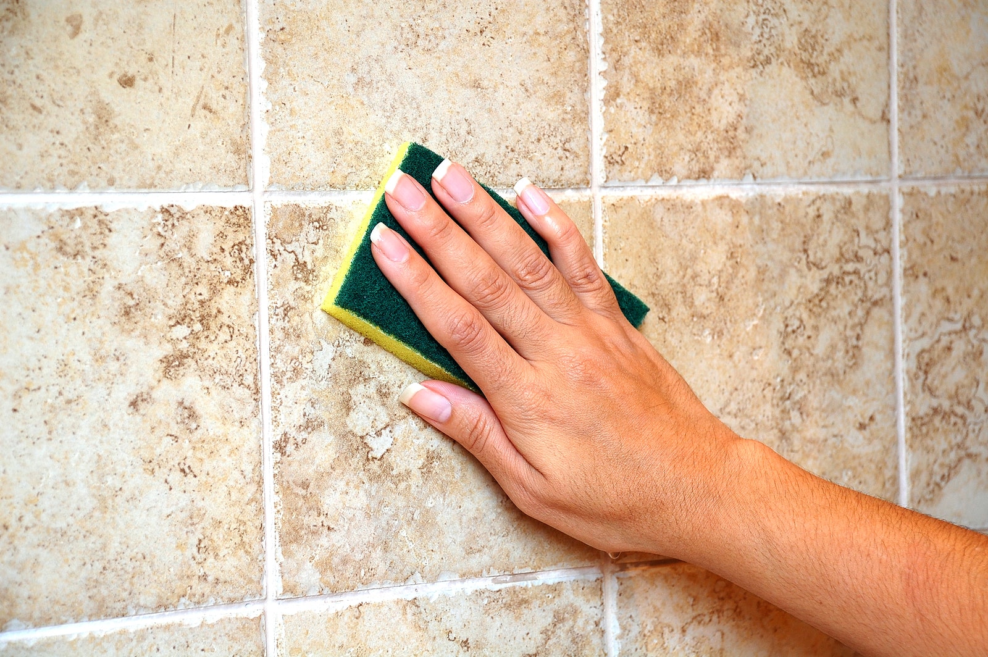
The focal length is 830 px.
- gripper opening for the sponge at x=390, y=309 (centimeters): 7.9
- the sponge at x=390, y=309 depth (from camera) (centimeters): 30.9
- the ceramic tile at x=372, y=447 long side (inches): 6.3
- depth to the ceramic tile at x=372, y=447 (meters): 0.330
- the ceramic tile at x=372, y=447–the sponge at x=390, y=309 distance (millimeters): 59
